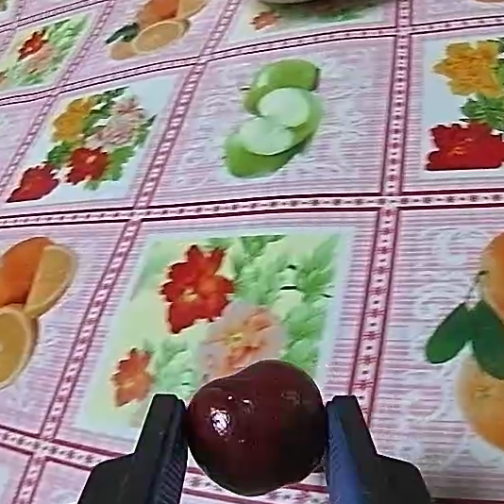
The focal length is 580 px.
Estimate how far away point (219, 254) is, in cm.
24.6
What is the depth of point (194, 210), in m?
0.27
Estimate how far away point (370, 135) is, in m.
0.26
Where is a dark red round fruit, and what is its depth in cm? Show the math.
Location: (259, 424)
Opposite edges: (237, 372), (279, 486)
Apparent size = √((279 − 237)² + (486 − 372)²) = 121 px
Real size ≈ 2.5 cm
Depth = focal length × real size ÷ apparent size = 580 × 2.5 ÷ 121 = 12.0 cm
